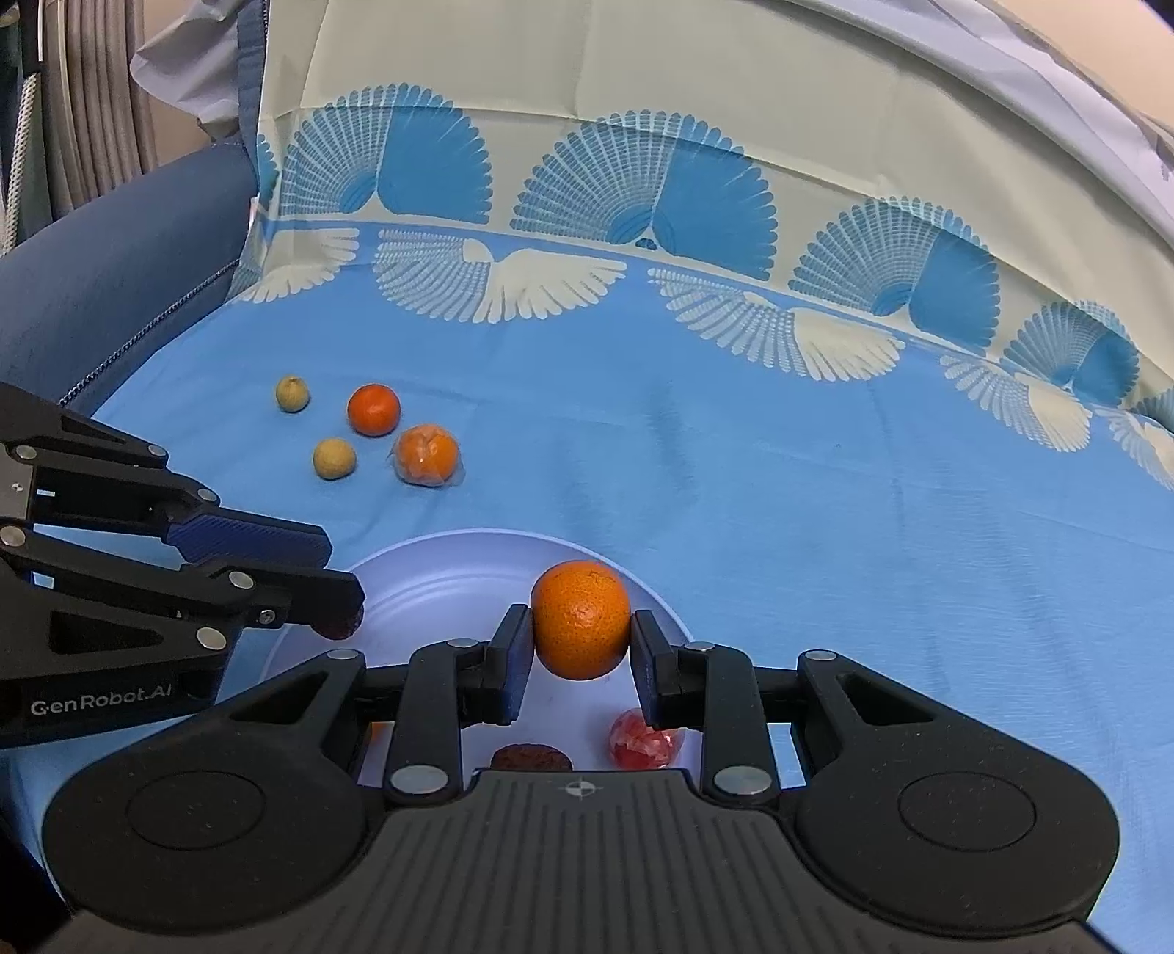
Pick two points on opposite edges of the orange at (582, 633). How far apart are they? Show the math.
Real size ≈ 3.3 cm
Edge pixels: (576, 560), (587, 679)
Size in the image = √((587 − 576)² + (679 − 560)²) = 120 px
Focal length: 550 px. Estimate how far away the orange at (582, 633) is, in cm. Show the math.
Distance = focal length × real size / size in the image = 550 × 3.3 / 120 = 15.1 cm
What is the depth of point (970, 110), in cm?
37.1
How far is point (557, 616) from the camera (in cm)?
14.2
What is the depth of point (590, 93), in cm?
44.6
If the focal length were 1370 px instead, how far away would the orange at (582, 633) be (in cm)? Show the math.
Distance = focal length × real size / size in the image = 1370 × 3.3 / 120 = 37.7 cm
